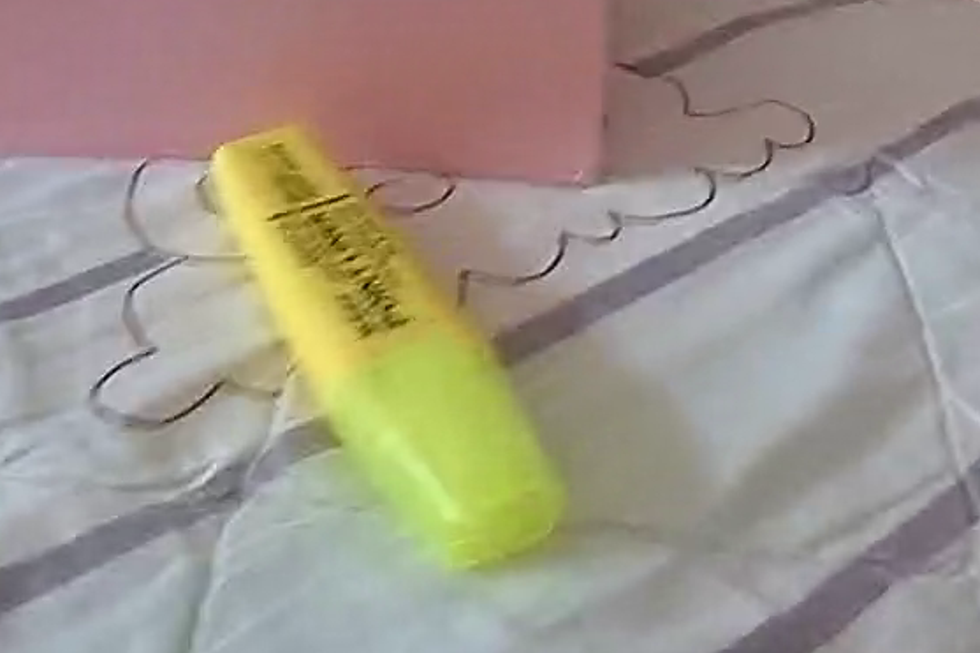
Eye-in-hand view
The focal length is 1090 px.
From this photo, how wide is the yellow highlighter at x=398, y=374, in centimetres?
2.5 centimeters, roughly.

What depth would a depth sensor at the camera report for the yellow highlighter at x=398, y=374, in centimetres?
Its depth is about 15.3 centimeters.

